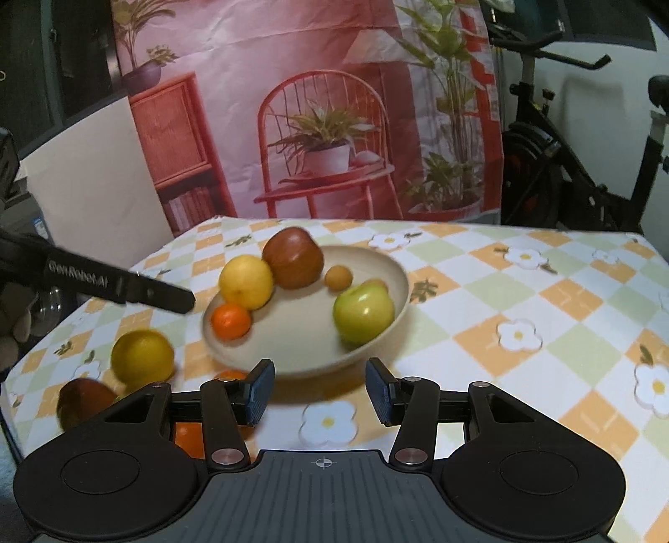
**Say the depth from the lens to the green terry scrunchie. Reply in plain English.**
I don't see a green terry scrunchie.

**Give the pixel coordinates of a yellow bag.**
I can't answer that: there isn't a yellow bag in the photo.

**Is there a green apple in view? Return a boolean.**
true

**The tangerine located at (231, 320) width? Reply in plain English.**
It's about 1.5 in across.

